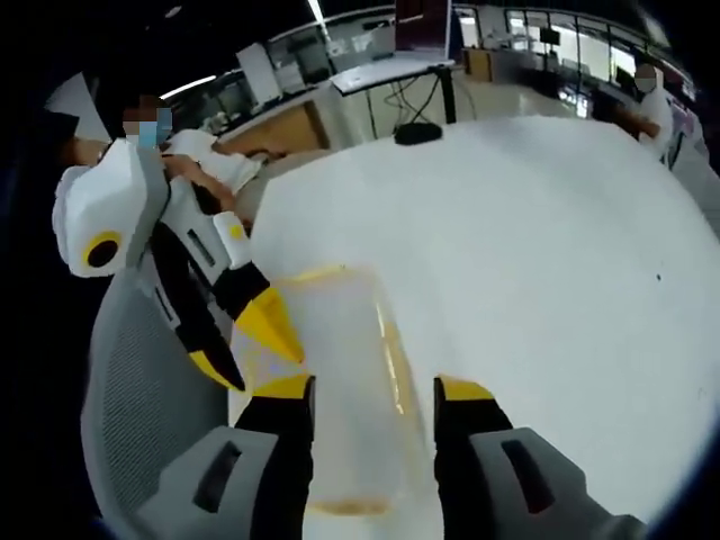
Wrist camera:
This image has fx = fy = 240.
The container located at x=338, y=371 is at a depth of 210 mm.
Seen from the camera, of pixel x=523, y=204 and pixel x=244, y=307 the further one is pixel x=523, y=204.
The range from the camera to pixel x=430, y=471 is 138 mm.
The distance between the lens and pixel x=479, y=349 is 187 mm.
